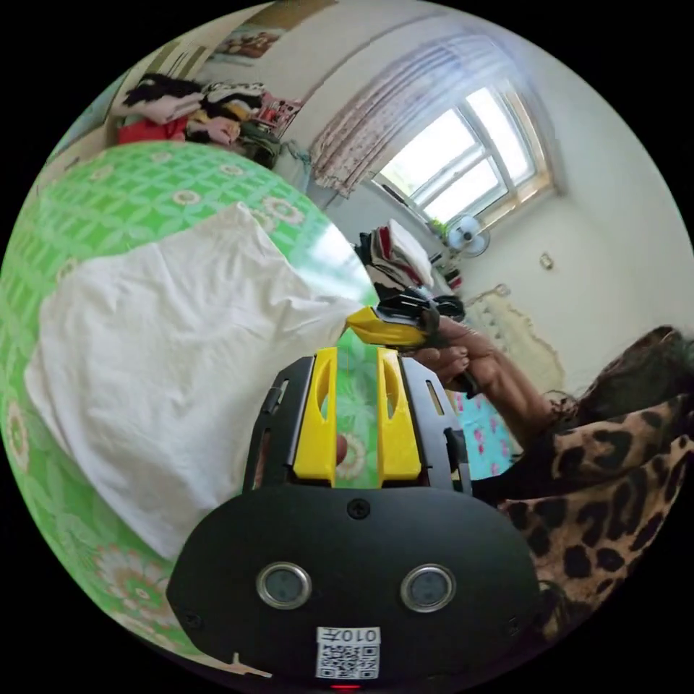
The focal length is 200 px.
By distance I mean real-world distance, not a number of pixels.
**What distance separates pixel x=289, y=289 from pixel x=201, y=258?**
0.14 m.

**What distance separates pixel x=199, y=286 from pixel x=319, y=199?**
1.83 m.

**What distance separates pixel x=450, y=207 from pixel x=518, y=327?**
1.73 m.

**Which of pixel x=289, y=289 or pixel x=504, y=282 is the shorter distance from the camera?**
Pixel x=289, y=289.

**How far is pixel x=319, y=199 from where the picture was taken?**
1.50 m.

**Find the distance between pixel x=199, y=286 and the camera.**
0.21 m.

